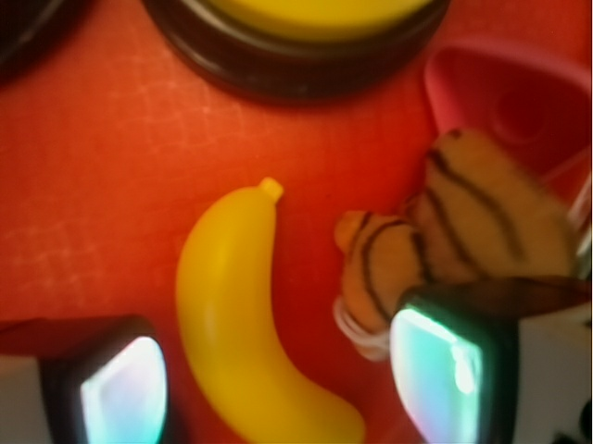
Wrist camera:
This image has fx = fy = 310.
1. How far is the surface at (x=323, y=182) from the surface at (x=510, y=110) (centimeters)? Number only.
5.4
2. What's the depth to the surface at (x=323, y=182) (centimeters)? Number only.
8.9
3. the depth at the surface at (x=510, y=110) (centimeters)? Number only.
7.7
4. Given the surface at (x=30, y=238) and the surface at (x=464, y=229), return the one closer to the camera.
surface at (x=464, y=229)
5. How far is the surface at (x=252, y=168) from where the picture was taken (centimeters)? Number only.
8.6
